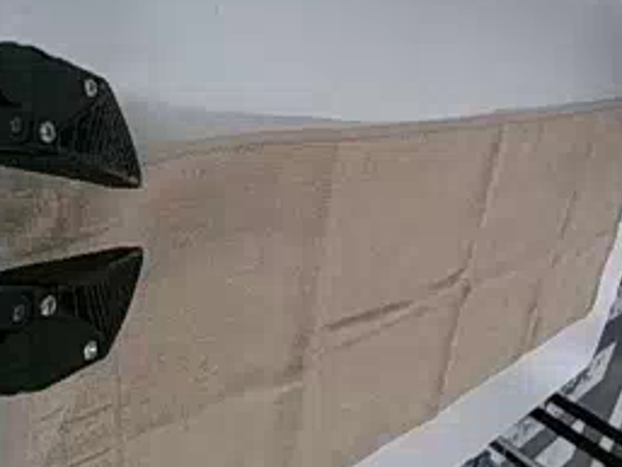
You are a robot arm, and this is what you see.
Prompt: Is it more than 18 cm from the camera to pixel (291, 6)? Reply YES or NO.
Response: YES

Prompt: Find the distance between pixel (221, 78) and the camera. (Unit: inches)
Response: I'd say 10.7 in.

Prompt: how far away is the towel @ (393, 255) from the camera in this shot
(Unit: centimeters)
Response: I'd say 42.7 cm.

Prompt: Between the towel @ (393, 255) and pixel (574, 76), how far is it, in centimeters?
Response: I'd say 27.6 cm.

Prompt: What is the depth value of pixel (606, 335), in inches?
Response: The camera is 159.1 in from pixel (606, 335).

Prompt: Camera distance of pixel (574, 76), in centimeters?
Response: Depth: 51.1 cm.

